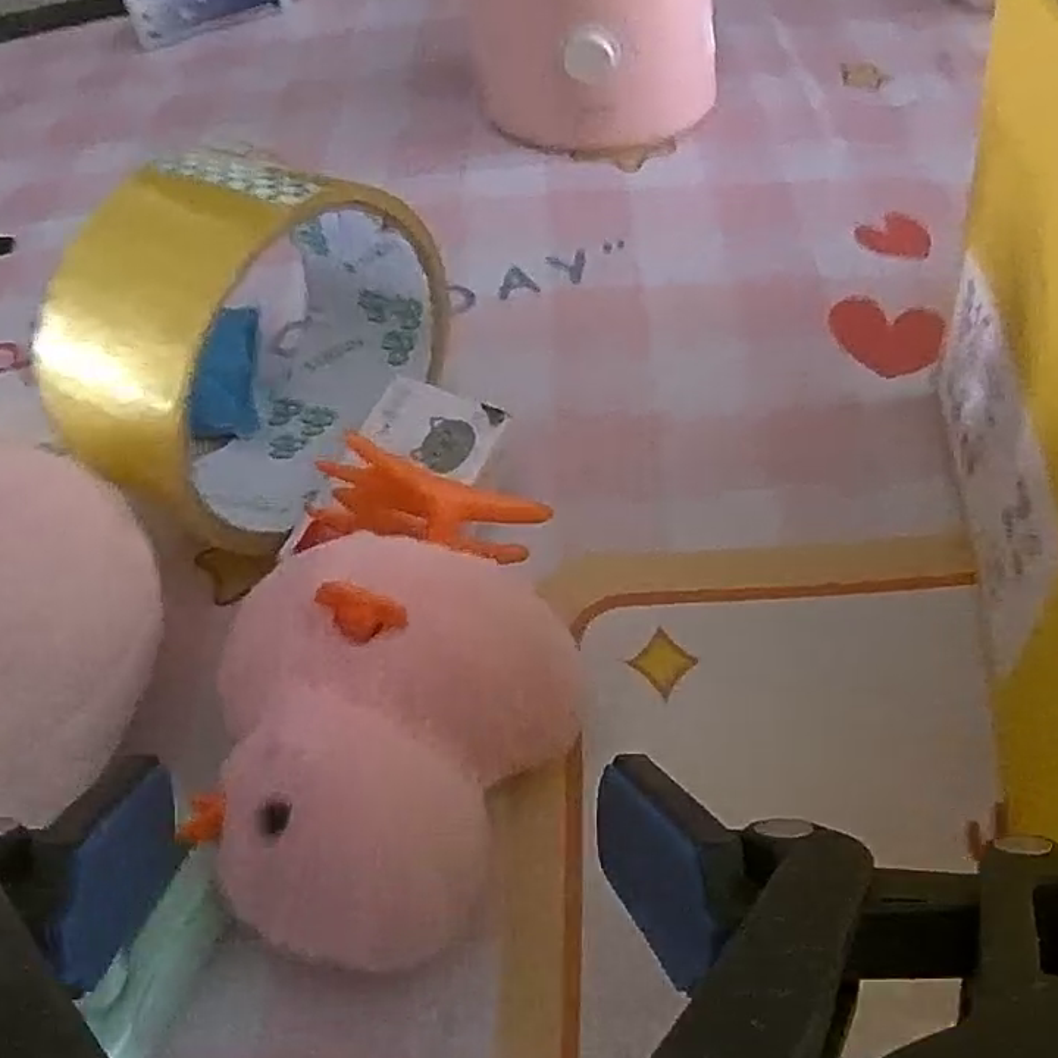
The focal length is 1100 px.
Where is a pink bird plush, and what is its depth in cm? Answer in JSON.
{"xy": [396, 678], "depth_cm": 17.1}
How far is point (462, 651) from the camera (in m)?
0.177
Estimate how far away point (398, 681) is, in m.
0.171
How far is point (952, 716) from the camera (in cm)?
19.4
